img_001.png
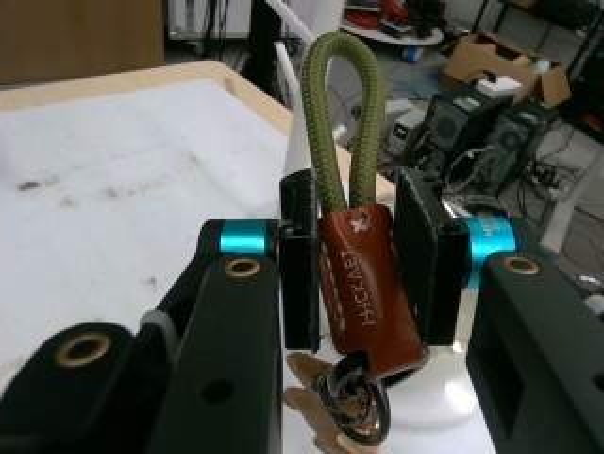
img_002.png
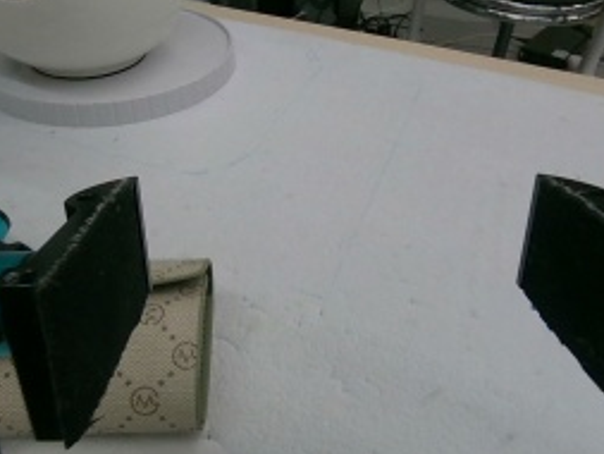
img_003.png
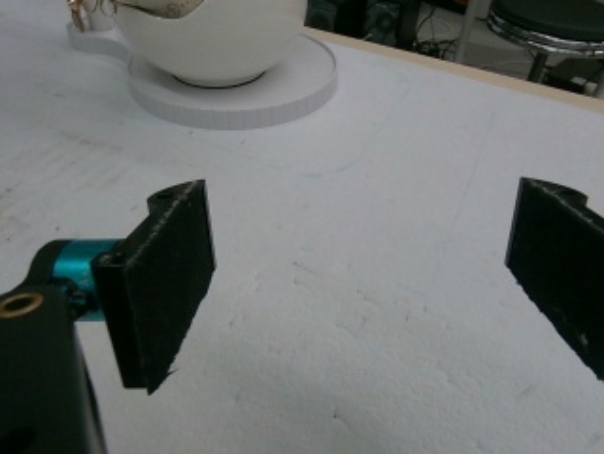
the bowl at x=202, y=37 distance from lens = 25.2 cm
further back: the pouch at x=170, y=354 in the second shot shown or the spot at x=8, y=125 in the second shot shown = The spot at x=8, y=125 in the second shot shown
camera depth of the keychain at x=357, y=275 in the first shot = 10.0 cm
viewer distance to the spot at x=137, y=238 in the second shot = 11.2 cm
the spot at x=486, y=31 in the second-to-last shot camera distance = 215.9 cm
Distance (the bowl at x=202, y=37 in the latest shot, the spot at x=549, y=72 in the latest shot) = 201.4 cm
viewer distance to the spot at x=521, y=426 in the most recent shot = 14.7 cm
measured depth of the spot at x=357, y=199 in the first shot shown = 10.8 cm
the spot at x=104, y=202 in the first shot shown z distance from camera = 39.9 cm
